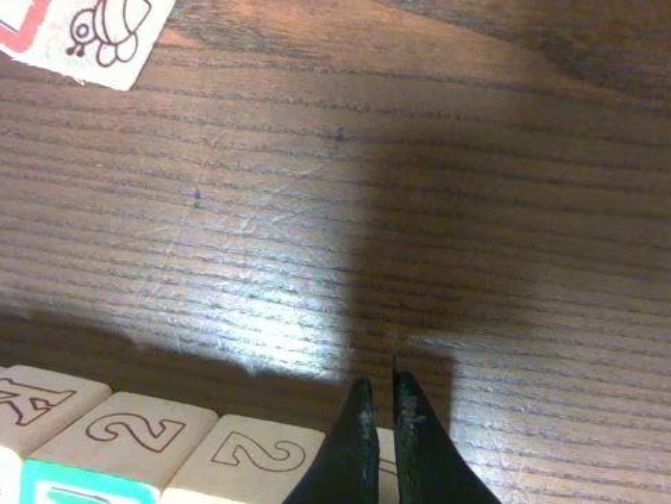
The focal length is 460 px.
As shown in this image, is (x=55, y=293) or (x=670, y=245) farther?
(x=55, y=293)

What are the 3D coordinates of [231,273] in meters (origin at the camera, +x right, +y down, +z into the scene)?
(-0.026, 0.005, 0.117)

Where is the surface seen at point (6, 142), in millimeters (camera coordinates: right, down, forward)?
(-83, -28, 121)

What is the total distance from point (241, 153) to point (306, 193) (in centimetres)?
1.9

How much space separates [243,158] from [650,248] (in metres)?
0.10

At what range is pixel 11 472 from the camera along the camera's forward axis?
10.0cm

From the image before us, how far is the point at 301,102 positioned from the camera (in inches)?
4.21

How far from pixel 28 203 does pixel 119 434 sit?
6.4cm

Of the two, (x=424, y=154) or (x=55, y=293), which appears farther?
(x=55, y=293)

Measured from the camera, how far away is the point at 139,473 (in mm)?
96

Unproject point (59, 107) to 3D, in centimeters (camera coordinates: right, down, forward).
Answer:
(-6.8, -3.6, 11.7)

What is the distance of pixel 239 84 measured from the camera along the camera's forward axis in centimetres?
10.9

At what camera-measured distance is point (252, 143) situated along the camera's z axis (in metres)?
0.11

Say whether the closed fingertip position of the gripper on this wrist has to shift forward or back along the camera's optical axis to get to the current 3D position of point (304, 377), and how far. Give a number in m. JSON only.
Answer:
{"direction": "forward", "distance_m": 0.023}

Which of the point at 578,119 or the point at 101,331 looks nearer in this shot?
the point at 578,119

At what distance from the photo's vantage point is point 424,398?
80 millimetres

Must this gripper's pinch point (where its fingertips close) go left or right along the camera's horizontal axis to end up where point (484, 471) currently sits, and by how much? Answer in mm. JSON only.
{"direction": "right", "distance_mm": 31}

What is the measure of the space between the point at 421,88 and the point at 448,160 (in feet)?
0.06

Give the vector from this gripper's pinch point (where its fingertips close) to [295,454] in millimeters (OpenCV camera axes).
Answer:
(-17, 13, 13)

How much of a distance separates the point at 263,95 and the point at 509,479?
0.11 meters

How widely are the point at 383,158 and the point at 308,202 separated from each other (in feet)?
0.07

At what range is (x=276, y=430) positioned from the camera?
11.6 cm

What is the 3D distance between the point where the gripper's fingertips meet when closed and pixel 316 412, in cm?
2.8

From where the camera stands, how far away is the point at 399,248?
0.11 m

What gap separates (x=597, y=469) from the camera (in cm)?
10.9
